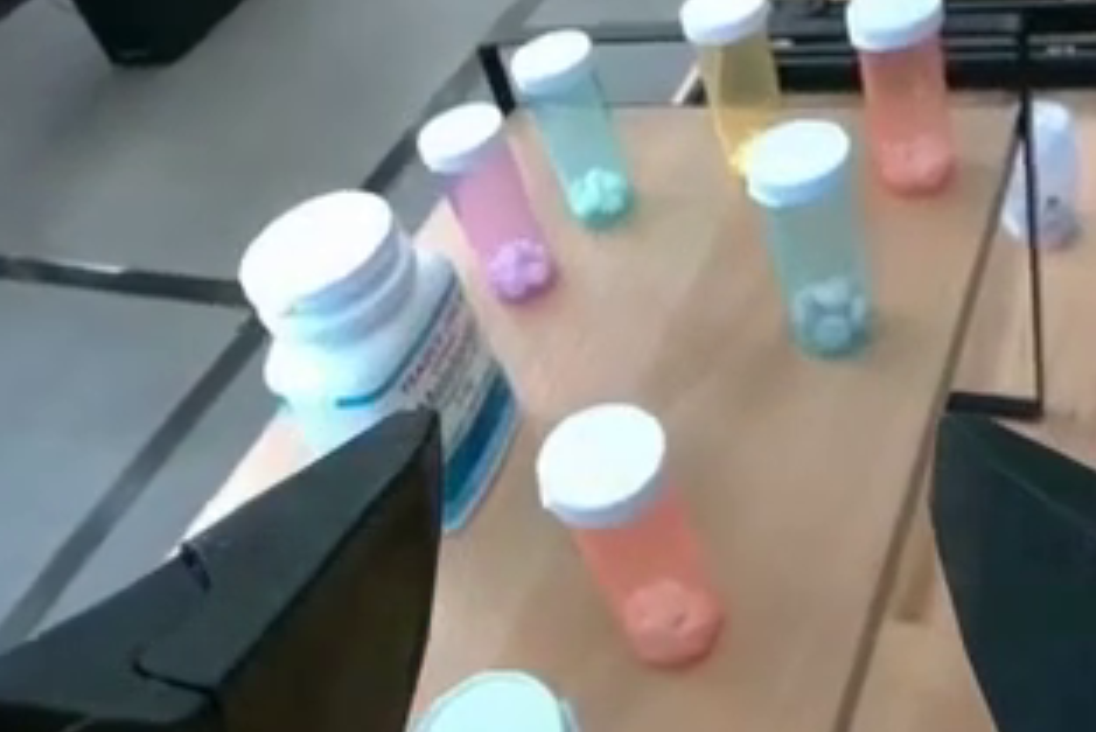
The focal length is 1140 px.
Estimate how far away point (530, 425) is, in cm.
32.1
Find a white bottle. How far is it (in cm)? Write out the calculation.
Pixel: (355, 295)
Edges: (288, 409), (474, 319)
Size in the image = √((474 − 288)² + (409 − 319)²) = 207 px
True size ≈ 5.1 cm
Distance = focal length × true size ÷ size in the image = 1140 × 5.1 ÷ 207 = 28.1 cm
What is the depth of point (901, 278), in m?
0.323
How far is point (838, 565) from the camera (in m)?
0.258
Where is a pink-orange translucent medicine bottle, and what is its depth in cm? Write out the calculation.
Pixel: (604, 488)
Edges: (581, 555), (688, 520)
Size in the image = √((688 − 581)² + (555 − 520)²) = 113 px
True size ≈ 2.2 cm
Distance = focal length × true size ÷ size in the image = 1140 × 2.2 ÷ 113 = 22.2 cm
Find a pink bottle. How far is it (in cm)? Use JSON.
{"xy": [898, 5], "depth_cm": 32.2}
